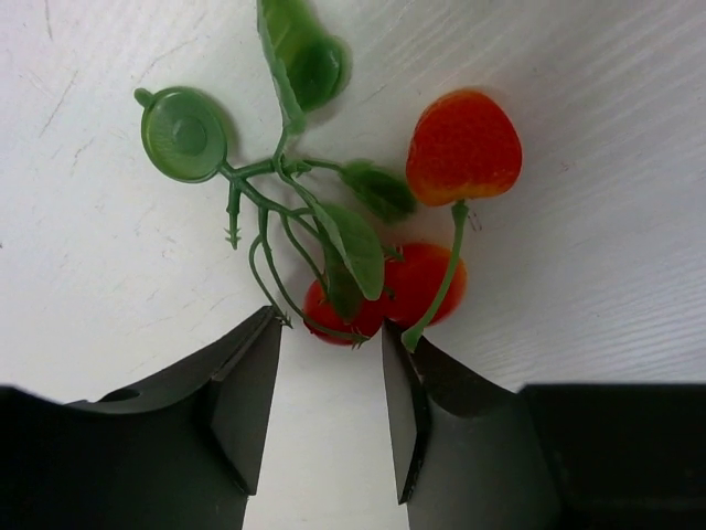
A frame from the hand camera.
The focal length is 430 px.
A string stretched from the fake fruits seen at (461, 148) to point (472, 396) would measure 48 mm.
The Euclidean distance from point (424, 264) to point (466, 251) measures 13 mm.
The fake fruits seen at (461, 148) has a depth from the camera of 87 mm.
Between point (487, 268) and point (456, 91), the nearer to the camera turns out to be point (456, 91).
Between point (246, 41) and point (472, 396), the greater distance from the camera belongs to point (246, 41).
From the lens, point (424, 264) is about 120 mm away.
